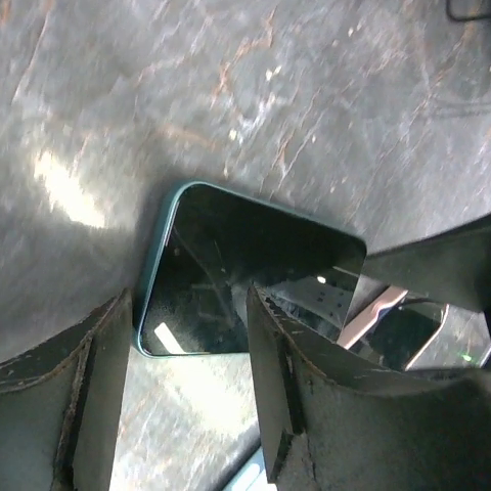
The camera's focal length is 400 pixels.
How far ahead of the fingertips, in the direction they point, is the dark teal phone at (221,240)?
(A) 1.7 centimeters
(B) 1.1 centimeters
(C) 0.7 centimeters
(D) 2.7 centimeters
D

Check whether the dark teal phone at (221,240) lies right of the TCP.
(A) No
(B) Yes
B

